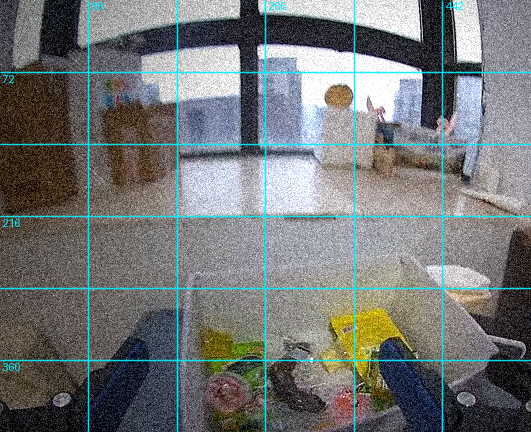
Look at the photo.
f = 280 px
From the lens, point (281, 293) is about 32.8 centimeters away.
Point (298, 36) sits 80.3 centimeters from the camera.
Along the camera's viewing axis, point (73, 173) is 61.2 centimeters out.
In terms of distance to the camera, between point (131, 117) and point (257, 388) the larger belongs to point (131, 117).
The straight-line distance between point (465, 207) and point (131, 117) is 82.2 centimeters.
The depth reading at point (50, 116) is 49.1 centimeters.
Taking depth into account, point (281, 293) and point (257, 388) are 11.9 centimeters apart.
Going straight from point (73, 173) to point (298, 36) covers 80.5 centimeters.
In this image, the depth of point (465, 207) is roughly 53.0 centimeters.
